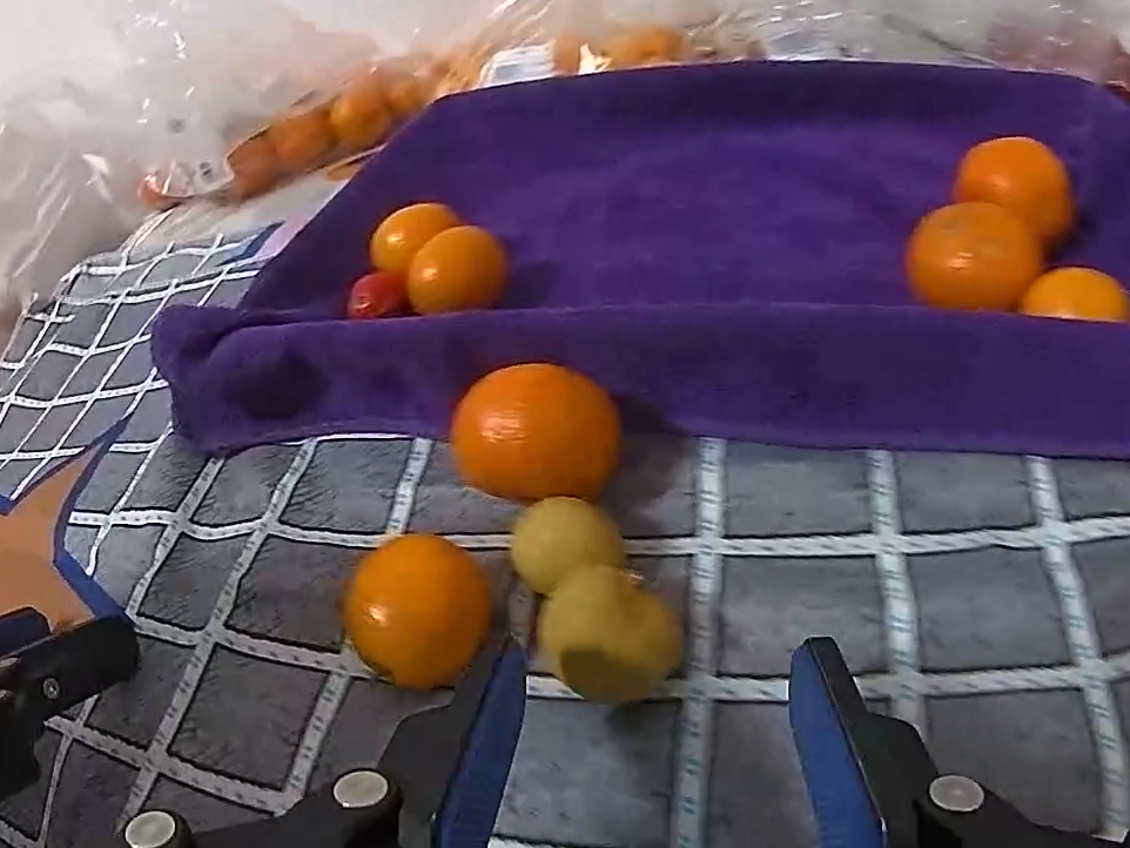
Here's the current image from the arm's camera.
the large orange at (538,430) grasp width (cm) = 4
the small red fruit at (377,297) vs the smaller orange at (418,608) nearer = smaller orange
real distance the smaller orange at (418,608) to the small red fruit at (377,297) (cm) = 13
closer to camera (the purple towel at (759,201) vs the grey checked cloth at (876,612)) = grey checked cloth
